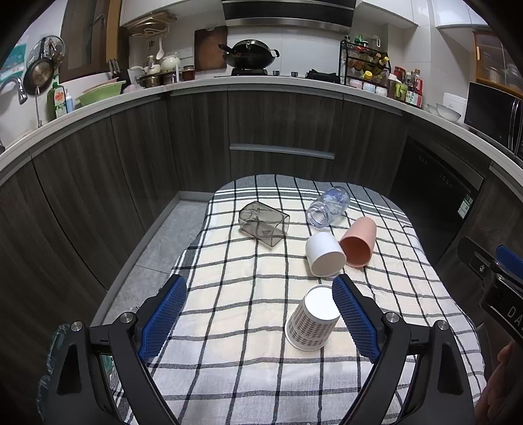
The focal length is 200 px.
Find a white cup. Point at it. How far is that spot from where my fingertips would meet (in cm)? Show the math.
Where the fingertips would meet: at (258, 274), depth ≈ 13.1 cm
White cup: at (324, 255), depth ≈ 32.6 cm
Forward = object depth - fingertip depth = 32.6 - 13.1 = 19.5 cm
Right of the fingertips ≈ 11.2 cm
Down from the fingertips ≈ 2.2 cm
Total distance = sqrt(forward^2 + right^2 + down^2) = sqrt(19.5^2 + 11.2^2 + 2.2^2) = 22.6 cm
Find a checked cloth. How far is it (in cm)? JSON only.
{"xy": [248, 365], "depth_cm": 23.3}
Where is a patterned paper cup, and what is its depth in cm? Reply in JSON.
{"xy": [311, 321], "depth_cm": 21.5}
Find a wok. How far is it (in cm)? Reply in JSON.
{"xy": [249, 54], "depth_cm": 86.2}
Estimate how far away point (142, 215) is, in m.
0.96
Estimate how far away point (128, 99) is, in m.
0.63
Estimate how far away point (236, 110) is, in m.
0.96
